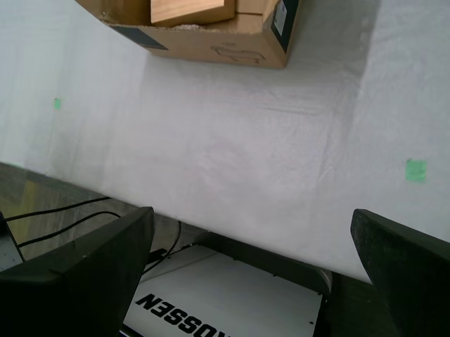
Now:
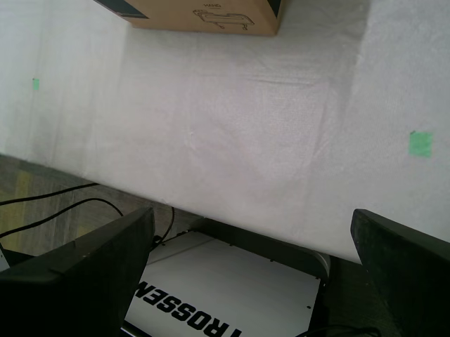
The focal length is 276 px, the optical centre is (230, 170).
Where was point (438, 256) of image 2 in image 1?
on the gripper
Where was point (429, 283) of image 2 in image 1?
on the gripper
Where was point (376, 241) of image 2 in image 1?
on the gripper
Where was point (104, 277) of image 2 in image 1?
on the gripper
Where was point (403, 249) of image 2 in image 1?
on the gripper
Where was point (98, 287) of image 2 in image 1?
on the gripper
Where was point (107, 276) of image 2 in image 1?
on the gripper
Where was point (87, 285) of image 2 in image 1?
on the gripper
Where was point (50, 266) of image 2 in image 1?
on the gripper
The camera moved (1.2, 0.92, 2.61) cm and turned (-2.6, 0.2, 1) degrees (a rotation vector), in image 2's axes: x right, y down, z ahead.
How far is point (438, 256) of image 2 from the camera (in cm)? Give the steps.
Same point in image 1: it moves with the camera, so can't triangulate
Estimated depth ≈ 6.8 cm
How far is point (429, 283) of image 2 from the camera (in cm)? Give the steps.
Same point in image 1: it moves with the camera, so can't triangulate
Estimated depth ≈ 7.1 cm
